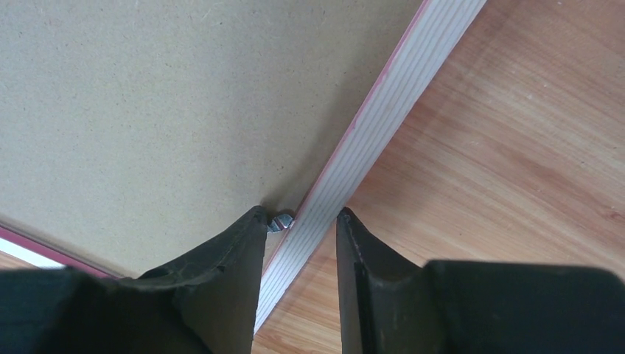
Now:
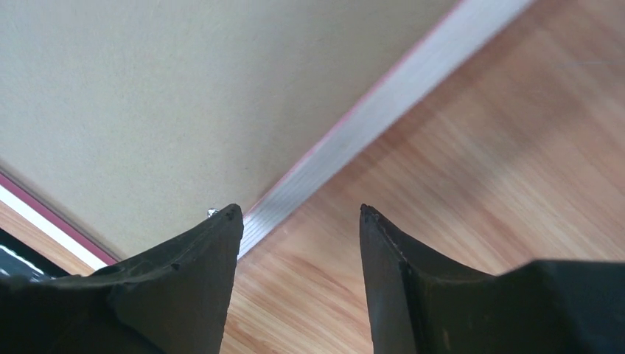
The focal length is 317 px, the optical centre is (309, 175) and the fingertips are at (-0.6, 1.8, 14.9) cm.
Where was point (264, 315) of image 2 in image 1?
[307, 324]
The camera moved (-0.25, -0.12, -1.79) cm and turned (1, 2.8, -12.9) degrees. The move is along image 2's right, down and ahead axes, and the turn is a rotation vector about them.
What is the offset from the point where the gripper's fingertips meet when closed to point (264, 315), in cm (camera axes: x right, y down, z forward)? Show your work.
Same point in image 1: (307, 324)
Lens distortion: small
With the camera's turn undone = (307, 324) rotated by (-1, -2.8, 12.9) degrees = (257, 325)
Shift in y = 325 - 315 = 10 px
Pixels from centre = 325 - 175 = 150 px
Depth = (focal length * move down - pixels from centre * move ahead) / shift = (317 * (-0.12) - 150 * (-1.79)) / 10 = (-38.04 - (-268.5)) / 10 = 230.46 / 10 = 23.0 cm
Right of the camera = (x - centre x) * depth / focal length = (264 - 309) * 23.0 / 317 = -3.3 cm
Down from the camera = (y - centre y) * depth / focal length = (315 - 175) * 23.0 / 317 = 10.2 cm
Offset = (right, down, depth) - fingertips = (-3.3, 10.2, 23.0) - (-0.6, 1.8, 14.9) = (-2.7, 8.4, 8.1) cm
Between the fingers? no
